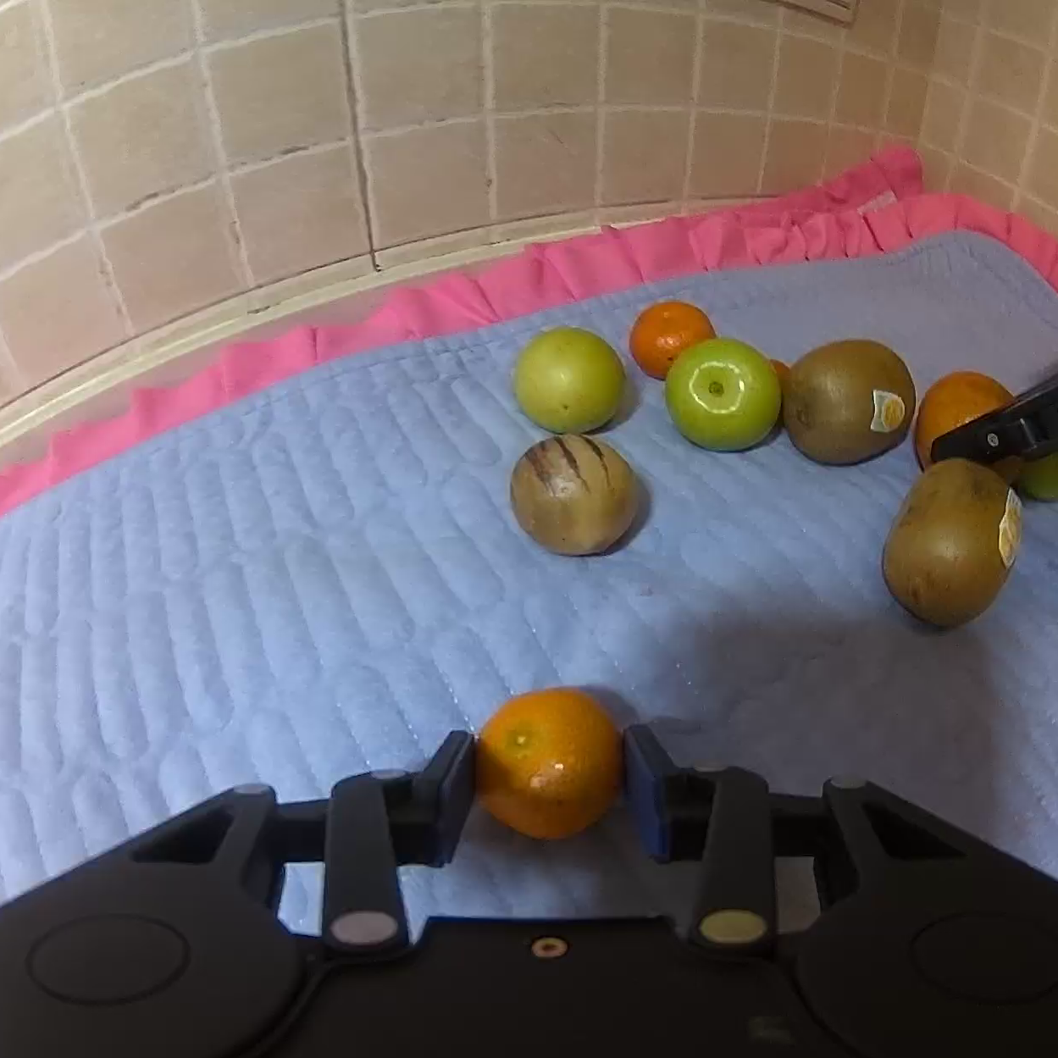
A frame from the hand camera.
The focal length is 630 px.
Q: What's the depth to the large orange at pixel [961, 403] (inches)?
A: Approx. 8.7 inches.
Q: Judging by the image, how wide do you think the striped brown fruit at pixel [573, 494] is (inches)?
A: Approx. 1.7 inches.
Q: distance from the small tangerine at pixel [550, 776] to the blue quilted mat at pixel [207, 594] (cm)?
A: Approx. 14.3 centimeters.
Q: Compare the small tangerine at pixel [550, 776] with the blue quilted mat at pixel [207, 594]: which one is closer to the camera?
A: The small tangerine.
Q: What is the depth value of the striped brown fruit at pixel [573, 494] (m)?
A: Approx. 0.198 meters.
